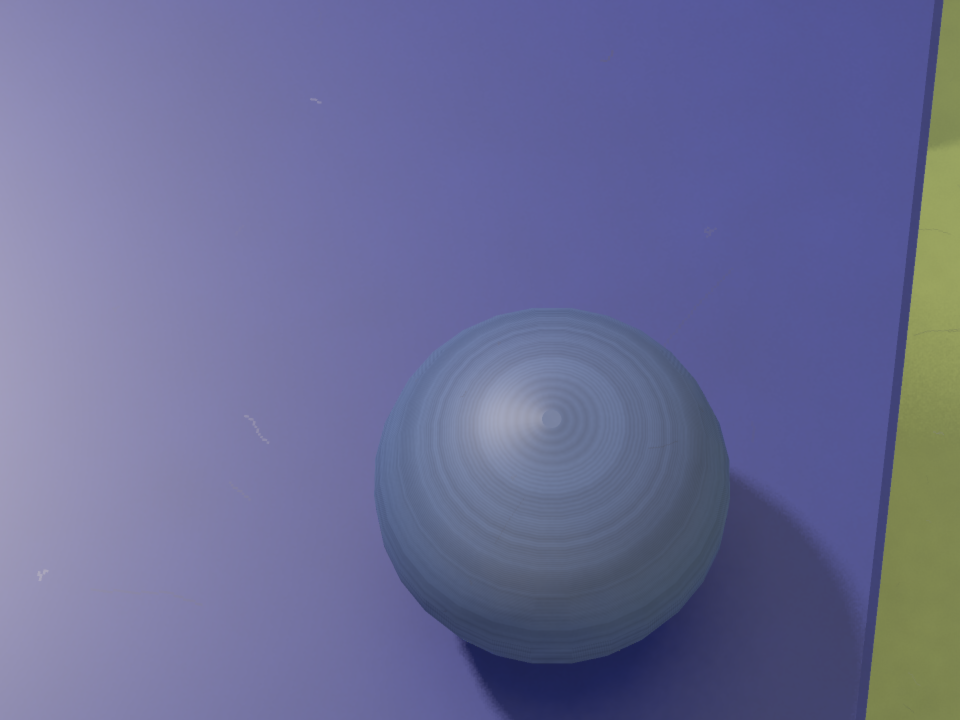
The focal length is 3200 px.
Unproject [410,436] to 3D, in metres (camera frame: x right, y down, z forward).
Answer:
(-0.013, 0.014, 0.582)

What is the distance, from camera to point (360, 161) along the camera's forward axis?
0.665m

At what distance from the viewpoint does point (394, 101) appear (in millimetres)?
670

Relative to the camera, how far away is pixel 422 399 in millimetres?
584

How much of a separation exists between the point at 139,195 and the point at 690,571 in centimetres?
15.2

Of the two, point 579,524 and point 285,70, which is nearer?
point 579,524

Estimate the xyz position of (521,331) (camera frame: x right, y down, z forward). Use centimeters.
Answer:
(0.8, -0.5, 58.5)

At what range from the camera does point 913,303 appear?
1472 mm

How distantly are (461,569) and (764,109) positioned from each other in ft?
0.470

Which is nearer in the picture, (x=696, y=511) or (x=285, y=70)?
(x=696, y=511)

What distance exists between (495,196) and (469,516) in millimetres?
109

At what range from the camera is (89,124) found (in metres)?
0.670

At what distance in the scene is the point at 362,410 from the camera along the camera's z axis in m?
0.643

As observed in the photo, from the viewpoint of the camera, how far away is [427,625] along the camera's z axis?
2.052ft

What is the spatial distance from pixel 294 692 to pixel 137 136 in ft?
0.413

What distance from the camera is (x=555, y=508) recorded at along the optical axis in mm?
567

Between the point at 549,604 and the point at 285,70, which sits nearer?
the point at 549,604

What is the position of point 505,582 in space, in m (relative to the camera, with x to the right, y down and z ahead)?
(0.005, 0.040, 0.573)

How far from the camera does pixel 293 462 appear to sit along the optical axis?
0.639 metres

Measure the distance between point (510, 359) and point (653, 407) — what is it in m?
0.027
